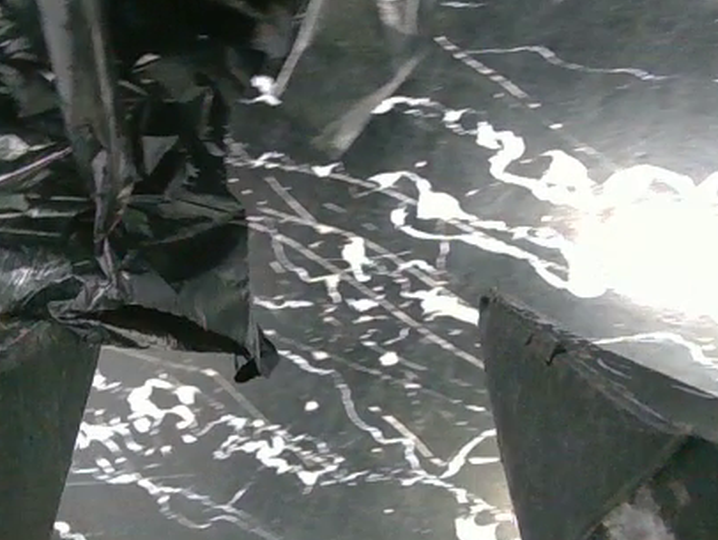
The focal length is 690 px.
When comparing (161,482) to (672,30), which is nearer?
(672,30)

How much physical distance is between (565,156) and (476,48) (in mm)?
69

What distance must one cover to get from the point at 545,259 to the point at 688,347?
0.07m

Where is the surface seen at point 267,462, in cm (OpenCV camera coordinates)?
(-4.9, 10.3, 37.4)

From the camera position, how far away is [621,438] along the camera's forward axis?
0.09 meters

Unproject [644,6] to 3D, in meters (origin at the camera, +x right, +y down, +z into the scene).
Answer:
(0.132, -0.123, 0.322)

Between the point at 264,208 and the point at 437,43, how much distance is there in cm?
12.5

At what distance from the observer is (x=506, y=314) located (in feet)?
0.45

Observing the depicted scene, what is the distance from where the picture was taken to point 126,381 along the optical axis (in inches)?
15.62

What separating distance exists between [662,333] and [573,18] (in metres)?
0.15

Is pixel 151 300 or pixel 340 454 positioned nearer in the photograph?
pixel 151 300

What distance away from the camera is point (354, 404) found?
1.186 feet

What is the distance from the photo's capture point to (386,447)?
0.36m

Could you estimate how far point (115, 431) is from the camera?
1.310 feet

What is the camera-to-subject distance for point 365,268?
35.9 cm

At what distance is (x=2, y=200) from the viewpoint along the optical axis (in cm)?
12.2

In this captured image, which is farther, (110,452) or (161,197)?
(110,452)

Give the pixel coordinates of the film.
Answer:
(45, 85)
